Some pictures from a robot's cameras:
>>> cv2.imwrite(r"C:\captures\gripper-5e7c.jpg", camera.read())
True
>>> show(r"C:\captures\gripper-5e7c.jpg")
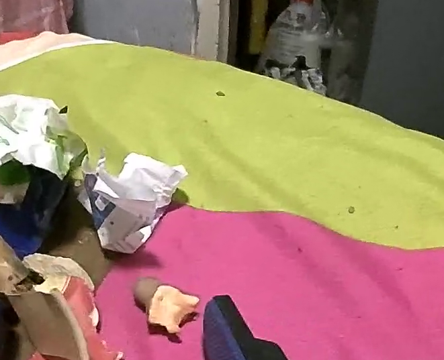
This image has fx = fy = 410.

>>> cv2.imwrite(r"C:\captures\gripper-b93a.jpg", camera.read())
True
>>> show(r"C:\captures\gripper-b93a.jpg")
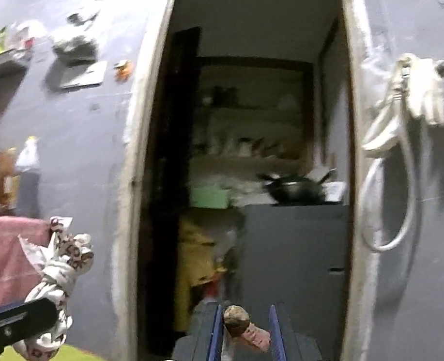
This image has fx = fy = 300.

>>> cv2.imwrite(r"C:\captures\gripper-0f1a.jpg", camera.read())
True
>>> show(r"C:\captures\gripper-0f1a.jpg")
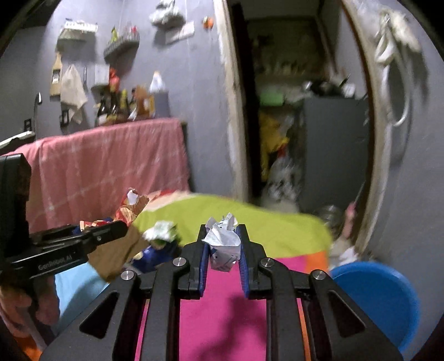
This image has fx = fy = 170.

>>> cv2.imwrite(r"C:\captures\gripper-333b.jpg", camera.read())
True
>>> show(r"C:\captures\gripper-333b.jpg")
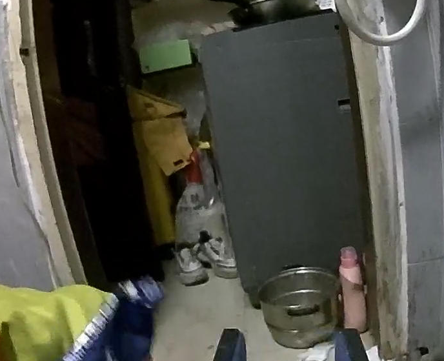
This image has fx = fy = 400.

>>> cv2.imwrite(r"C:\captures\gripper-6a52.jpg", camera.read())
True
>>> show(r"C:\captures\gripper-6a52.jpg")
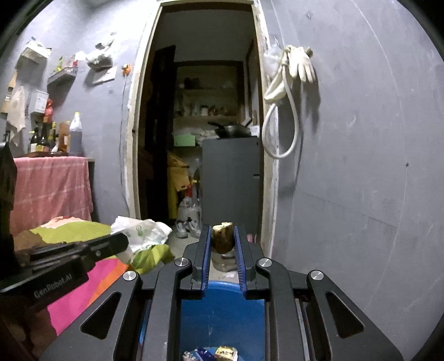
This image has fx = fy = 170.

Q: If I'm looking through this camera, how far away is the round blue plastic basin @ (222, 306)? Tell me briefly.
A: I'd estimate 35.1 cm.
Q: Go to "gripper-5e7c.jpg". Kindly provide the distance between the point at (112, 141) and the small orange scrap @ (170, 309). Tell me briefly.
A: Straight line: 12.0 cm.
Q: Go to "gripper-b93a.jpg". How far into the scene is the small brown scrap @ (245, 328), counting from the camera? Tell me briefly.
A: The camera is 10.2 cm from the small brown scrap @ (245, 328).
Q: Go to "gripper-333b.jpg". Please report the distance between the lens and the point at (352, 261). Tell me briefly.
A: The depth is 96.3 cm.
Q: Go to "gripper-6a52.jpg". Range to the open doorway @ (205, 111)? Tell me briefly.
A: Its depth is about 197.9 cm.
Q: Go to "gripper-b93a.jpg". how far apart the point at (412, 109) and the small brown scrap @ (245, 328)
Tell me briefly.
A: They're about 67.4 cm apart.
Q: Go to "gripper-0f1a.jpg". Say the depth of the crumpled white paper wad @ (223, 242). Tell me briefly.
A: About 10.3 cm from the camera.
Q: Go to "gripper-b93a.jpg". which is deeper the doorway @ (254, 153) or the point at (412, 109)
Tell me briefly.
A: It would be the doorway @ (254, 153).
